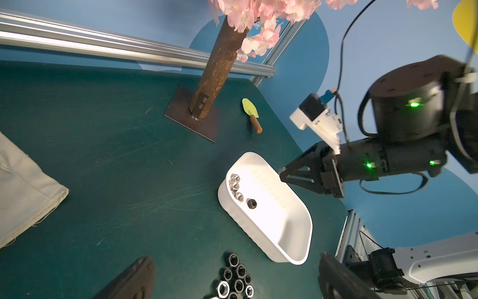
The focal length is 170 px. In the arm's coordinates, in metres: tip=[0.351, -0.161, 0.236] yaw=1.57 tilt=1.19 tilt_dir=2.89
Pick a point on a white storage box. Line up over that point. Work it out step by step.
White storage box: pixel (276, 224)
Where the gripper would land: (155, 280)
Gap right in the picture ≈ 0.262 m
Gap up in the picture ≈ 0.119 m
Picture right, in the arm's axes = (cos(yaw), sin(yaw)) = (cos(1.57), sin(1.57)) = (0.001, 1.000)
Picture up, in the arm's axes = (-sin(yaw), cos(yaw)) = (-1.000, 0.001)
Move = gap right × picture right + gap up × picture up = 0.262 × (0.001, 1.000) + 0.119 × (-1.000, 0.001) = (-0.119, 0.262) m
Goal = tip + move = (0.351, -0.161) + (-0.119, 0.262) = (0.232, 0.101) m
Length of the move = √((-0.119)² + 0.262²) = 0.288 m
Lined up before moving (within 0.02 m)? 0.288 ≥ 0.02, so no
